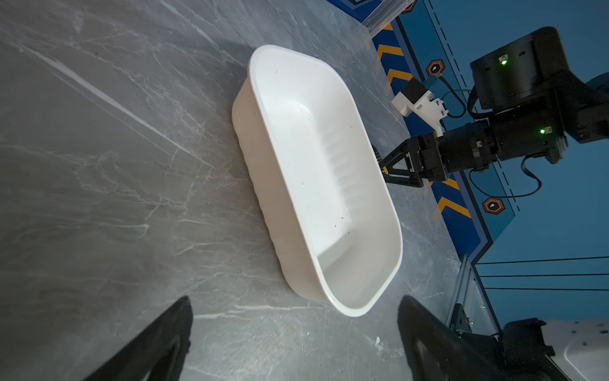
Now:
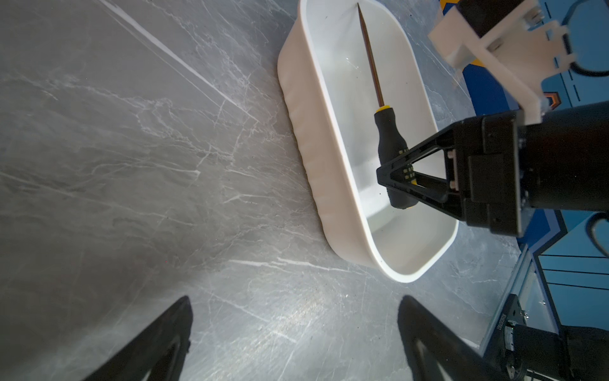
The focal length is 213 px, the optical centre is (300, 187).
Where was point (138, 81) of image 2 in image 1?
[79, 136]
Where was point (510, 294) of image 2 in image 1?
[456, 304]
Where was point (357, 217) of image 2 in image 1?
[310, 259]
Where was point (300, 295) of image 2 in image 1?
[260, 342]
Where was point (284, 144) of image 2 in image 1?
[240, 188]
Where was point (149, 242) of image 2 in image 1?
[85, 312]
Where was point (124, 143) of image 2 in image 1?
[59, 204]
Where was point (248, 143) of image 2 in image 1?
[202, 190]
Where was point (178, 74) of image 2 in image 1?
[126, 126]
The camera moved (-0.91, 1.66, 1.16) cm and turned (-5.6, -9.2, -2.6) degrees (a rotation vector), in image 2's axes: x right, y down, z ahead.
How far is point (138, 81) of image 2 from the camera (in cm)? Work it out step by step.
In image 1: (79, 136)
Lens distortion: small, but non-square pixels can throw off triangulation
Estimated depth ~ 15.0 cm
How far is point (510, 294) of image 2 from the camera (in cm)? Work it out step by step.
In image 1: (456, 304)
Lens distortion: small, but non-square pixels can throw off triangulation
Estimated depth ~ 42.3 cm
